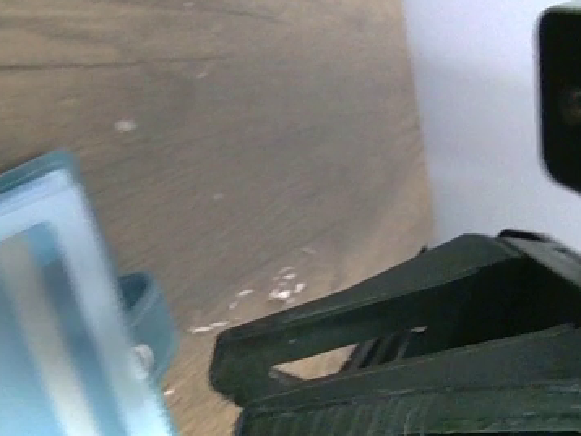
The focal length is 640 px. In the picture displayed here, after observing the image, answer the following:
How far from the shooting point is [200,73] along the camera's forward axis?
0.257 m

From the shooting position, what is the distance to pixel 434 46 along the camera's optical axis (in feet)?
2.196

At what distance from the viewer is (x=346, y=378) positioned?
0.121 m

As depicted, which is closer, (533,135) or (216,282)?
(216,282)

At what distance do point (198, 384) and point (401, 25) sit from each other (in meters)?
0.474

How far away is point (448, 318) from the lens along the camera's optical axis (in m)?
0.157

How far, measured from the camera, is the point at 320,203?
0.366 metres

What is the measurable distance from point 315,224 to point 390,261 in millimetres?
149

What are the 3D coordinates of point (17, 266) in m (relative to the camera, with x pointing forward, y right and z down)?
(0.137, -0.062, 0.011)

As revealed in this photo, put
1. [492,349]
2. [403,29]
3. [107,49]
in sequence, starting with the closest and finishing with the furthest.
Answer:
[492,349], [107,49], [403,29]

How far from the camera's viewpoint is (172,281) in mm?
222

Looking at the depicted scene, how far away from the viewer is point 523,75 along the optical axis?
0.649 m

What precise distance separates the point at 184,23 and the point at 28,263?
141 mm

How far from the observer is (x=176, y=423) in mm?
213

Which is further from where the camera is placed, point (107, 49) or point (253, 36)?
point (253, 36)

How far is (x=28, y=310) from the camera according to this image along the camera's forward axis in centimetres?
13.8

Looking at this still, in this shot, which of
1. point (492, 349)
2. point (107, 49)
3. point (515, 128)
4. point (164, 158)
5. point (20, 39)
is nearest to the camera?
point (492, 349)

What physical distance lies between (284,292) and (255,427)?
192 mm

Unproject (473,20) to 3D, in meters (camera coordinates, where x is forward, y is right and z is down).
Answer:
(0.653, 0.175, -0.191)

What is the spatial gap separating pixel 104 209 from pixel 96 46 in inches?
2.05

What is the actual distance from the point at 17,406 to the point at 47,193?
5.2cm

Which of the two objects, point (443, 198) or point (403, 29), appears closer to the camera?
point (403, 29)

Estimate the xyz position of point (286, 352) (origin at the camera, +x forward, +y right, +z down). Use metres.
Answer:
(0.144, -0.001, 0.031)
